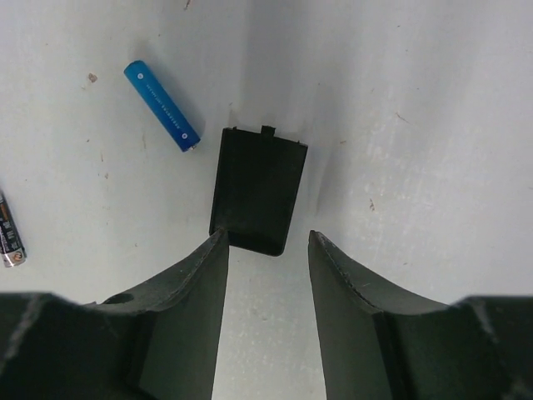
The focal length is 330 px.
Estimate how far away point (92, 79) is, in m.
0.15
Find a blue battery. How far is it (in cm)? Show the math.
Location: (137, 72)
Edges: (130, 63), (193, 147)
Size in pixels = √((193 - 130)² + (147 - 63)²) = 105 px
Real size ≈ 4.4 cm
Distance = focal length × real size / size in pixels = 330 × 4.4 / 105 = 13.8 cm
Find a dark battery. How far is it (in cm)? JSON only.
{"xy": [12, 249], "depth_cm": 18.4}
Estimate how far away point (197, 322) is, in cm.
9.0
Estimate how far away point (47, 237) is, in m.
0.19
